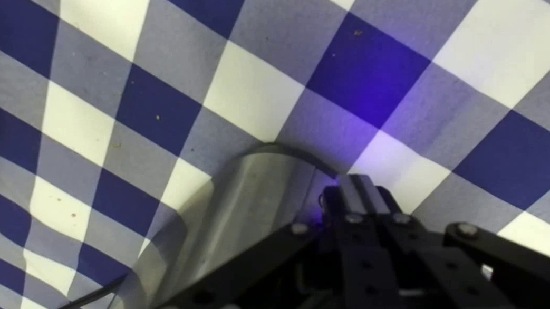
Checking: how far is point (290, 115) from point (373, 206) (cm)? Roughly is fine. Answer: Around 8 cm
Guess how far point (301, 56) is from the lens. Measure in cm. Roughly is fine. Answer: Around 19 cm
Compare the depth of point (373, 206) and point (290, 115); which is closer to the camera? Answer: Point (373, 206)
